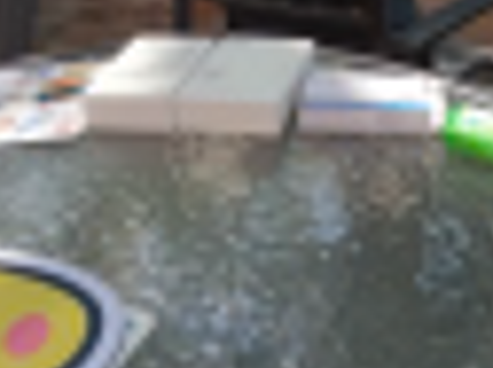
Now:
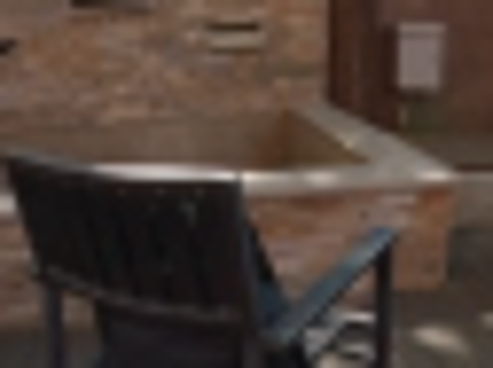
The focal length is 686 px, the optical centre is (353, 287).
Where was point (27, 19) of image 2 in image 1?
out of view
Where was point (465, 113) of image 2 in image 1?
out of view
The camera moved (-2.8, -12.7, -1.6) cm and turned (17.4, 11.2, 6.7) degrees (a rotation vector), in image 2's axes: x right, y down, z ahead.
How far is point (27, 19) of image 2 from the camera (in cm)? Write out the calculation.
Same point in image 1: out of view, so can't triangulate
Depth by eye ≈ 344.9 cm
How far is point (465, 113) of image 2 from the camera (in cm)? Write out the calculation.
Same point in image 1: out of view, so can't triangulate
Depth by eye ≈ 480.7 cm
